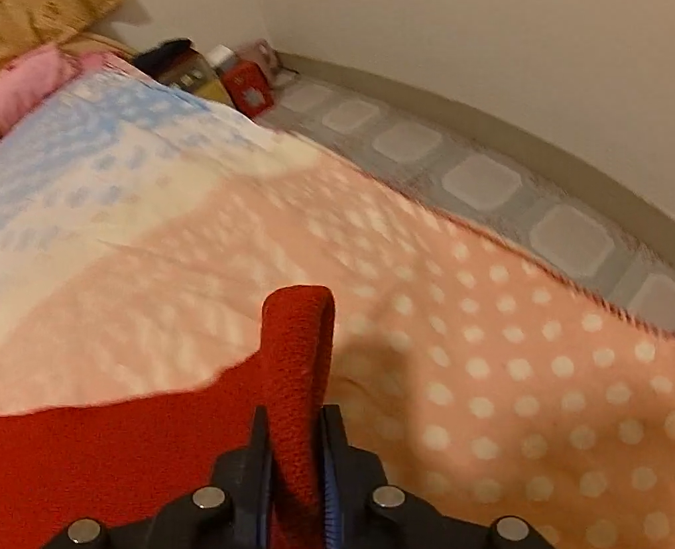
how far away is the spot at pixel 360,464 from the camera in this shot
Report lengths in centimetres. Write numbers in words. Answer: nine centimetres
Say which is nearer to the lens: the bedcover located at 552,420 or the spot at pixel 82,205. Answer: the bedcover located at 552,420
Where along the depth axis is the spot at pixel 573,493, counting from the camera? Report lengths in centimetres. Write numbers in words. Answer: twelve centimetres
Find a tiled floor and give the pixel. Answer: 486,181
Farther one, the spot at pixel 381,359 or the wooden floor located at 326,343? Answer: not in this picture
